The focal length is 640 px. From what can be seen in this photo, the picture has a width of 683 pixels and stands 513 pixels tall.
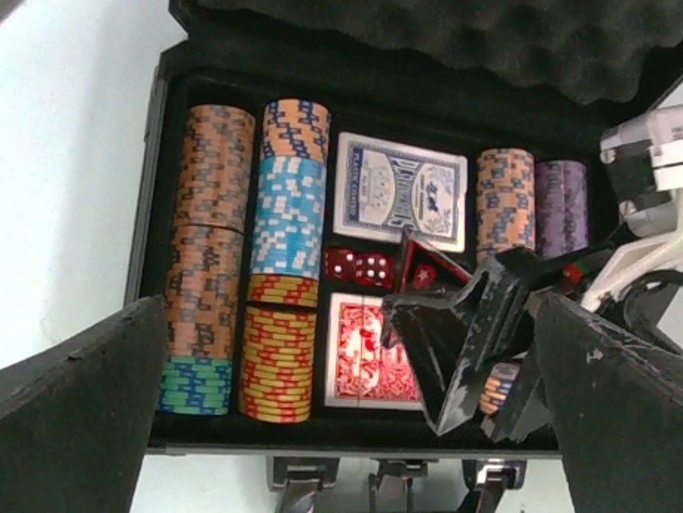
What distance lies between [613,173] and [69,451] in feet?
0.629

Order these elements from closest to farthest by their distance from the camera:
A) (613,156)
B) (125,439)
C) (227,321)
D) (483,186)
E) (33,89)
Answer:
1. (125,439)
2. (613,156)
3. (227,321)
4. (33,89)
5. (483,186)

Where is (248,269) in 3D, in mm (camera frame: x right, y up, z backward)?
(-51, -7, -358)

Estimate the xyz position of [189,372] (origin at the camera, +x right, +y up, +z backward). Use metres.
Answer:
(-0.075, -0.057, -0.319)

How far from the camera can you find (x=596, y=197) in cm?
44.5

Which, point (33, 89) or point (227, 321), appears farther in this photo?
point (33, 89)

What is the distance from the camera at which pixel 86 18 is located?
1.234 ft

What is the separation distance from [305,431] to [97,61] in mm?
244

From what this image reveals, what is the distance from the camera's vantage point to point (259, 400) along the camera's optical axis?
333 mm

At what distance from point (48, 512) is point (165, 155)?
10.57 inches

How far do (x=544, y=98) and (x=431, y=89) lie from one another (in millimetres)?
85

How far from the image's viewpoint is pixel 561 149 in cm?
43.6

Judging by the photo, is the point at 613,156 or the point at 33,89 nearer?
the point at 613,156

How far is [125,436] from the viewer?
0.407 feet

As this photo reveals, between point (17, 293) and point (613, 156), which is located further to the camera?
point (17, 293)

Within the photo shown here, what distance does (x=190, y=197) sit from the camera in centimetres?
34.0

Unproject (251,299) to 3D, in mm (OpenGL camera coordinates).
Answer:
(-49, -23, -351)

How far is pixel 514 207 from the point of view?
16.16 inches

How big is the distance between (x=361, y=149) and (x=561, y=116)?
0.142 m

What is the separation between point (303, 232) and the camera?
0.354m

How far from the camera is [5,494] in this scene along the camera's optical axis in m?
0.083

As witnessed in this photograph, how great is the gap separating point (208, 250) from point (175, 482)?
12.8 centimetres

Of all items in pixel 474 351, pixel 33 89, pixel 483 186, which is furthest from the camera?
pixel 483 186
